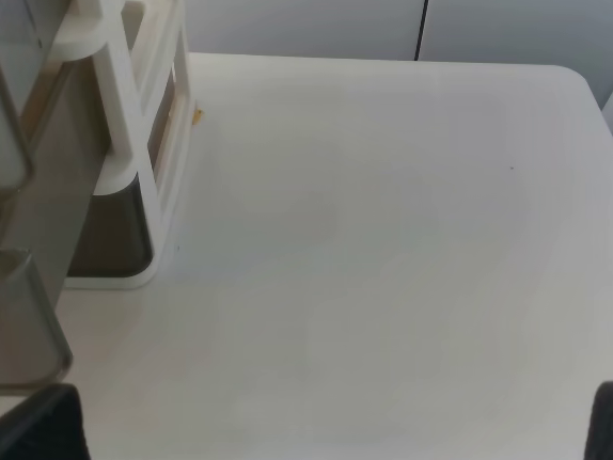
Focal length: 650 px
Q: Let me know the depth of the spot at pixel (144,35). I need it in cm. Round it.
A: Its depth is about 47 cm.
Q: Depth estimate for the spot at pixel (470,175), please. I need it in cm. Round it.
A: Roughly 57 cm.
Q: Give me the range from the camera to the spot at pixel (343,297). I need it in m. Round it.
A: Somewhere near 0.47 m.
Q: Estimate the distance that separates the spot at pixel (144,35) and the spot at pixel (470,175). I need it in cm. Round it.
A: They're about 29 cm apart.
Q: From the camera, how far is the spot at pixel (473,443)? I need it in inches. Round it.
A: The camera is 16 in from the spot at pixel (473,443).
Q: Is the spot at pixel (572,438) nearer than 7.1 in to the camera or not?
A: no
